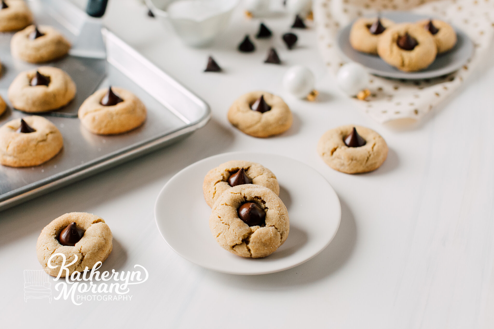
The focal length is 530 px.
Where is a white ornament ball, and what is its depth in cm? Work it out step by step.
Position in the image: (353, 78)
Endpoints: (342, 66), (362, 90)
Apparent span = sqrt((362 - 342)^2 + (90 - 66)^2) = 31 px
Physical span: about 3.1 cm
Distance = focal length * physical span / apparent span = 530 * 3.1 / 31 = 53.0 cm
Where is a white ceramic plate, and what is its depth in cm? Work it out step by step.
Position in the image: (294, 193)
Endpoints: (156, 218), (340, 212)
Apparent span = sqrt((340 - 156)^2 + (218 - 212)^2) = 184 px
Physical span: about 14.1 cm
Distance = focal length * physical span / apparent span = 530 * 14.1 / 184 = 40.6 cm
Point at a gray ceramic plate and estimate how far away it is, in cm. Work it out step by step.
Position in the image: (392, 71)
Endpoints: (337, 47), (469, 57)
Apparent span = sqrt((469 - 337)^2 + (57 - 47)^2) = 132 px
Physical span: about 14.3 cm
Distance = focal length * physical span / apparent span = 530 * 14.3 / 132 = 57.4 cm
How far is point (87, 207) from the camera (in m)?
0.434
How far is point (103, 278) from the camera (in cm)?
38.2
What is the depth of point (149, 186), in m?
0.455
